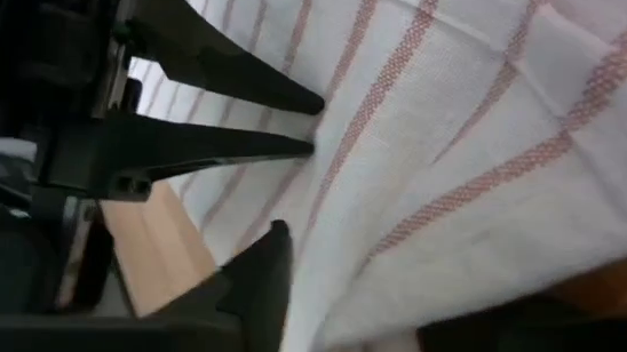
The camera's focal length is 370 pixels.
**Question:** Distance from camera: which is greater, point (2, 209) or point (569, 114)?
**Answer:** Point (2, 209)

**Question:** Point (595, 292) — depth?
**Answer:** ~8.1 cm

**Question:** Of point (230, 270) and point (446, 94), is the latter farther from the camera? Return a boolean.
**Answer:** True

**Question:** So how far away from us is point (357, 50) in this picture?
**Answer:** ~14.2 cm

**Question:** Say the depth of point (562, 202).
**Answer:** ~8.3 cm

